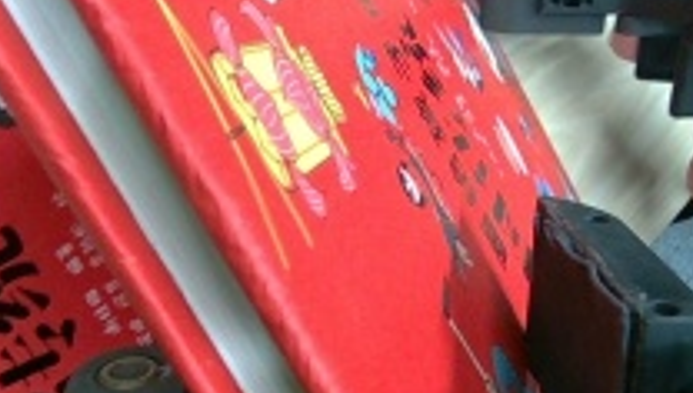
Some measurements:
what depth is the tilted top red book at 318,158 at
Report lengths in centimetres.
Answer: 7.7 centimetres.
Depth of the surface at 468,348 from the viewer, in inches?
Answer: It's about 3.6 inches away.
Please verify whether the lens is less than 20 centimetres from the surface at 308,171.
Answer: yep
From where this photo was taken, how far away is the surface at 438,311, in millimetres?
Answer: Looks like 87 millimetres.
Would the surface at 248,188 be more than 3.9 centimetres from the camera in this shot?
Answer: yep
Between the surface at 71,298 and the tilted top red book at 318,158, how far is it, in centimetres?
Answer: About 9.6 centimetres, straight-line.
